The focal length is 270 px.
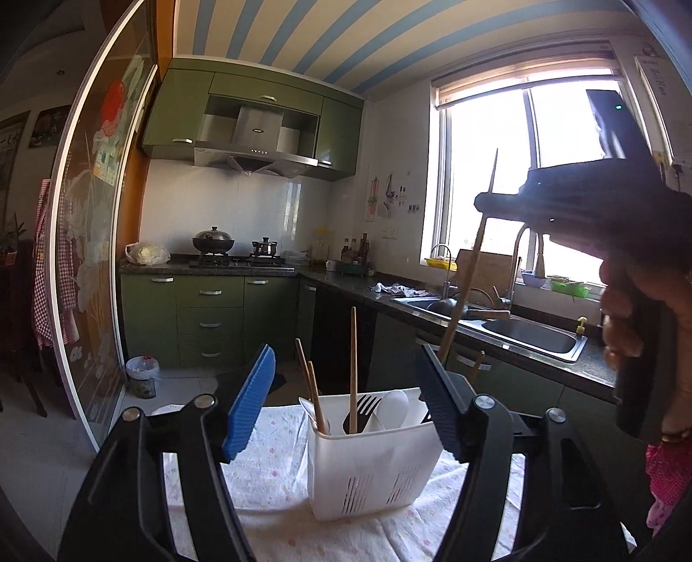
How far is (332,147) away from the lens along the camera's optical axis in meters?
2.01

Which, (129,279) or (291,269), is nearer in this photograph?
(129,279)

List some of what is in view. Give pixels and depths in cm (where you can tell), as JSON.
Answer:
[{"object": "white spoon", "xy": [393, 408], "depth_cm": 25.2}, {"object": "window", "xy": [494, 133]}, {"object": "white caddy", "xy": [372, 467], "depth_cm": 20.4}, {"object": "sink", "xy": [518, 333], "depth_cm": 95.6}, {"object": "pale chopstick", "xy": [354, 372]}, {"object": "black fork", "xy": [363, 410], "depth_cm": 25.0}]

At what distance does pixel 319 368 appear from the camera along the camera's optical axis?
5.318ft

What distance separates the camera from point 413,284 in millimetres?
1649

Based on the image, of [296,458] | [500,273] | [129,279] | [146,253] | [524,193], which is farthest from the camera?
[146,253]

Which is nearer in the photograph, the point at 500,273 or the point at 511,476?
the point at 511,476

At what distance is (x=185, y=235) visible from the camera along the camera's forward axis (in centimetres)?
187.6

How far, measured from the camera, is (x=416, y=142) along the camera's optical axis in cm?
165.5

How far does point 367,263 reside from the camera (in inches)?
81.60

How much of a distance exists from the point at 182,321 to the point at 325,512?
166.1 cm

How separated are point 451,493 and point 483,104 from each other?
75.53 inches

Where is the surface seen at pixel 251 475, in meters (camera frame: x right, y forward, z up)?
(-0.123, 0.270, -0.256)

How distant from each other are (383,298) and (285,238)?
1427 mm

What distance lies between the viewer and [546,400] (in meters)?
0.49

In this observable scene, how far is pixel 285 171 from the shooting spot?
207.9cm

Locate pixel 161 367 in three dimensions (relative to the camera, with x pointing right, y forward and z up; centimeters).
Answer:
(-126.5, 146.2, -58.4)

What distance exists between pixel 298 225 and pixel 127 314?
1645mm
